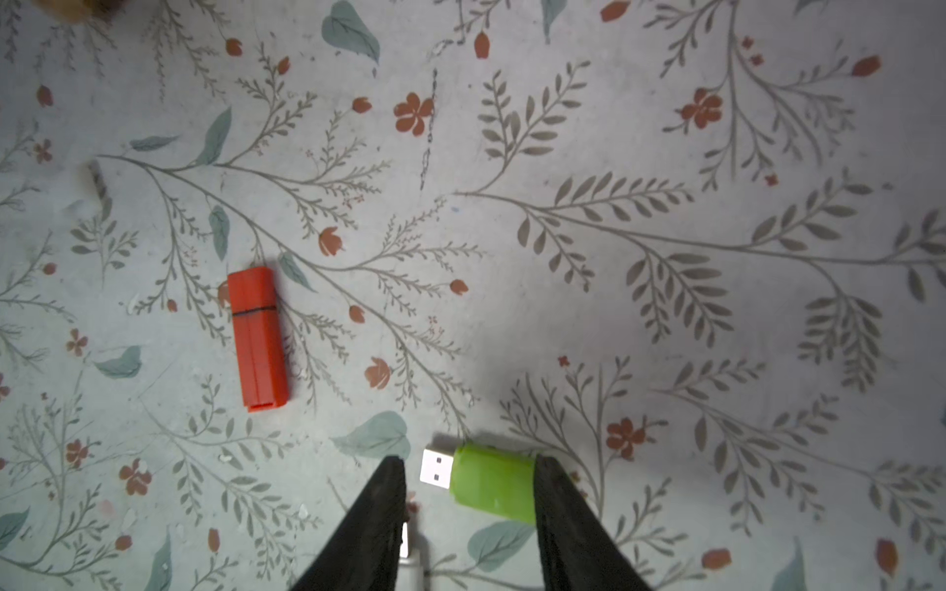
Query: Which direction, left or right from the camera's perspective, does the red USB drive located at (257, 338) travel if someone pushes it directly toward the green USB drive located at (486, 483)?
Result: Right
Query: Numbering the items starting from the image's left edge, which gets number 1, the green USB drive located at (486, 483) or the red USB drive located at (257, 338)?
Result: The red USB drive
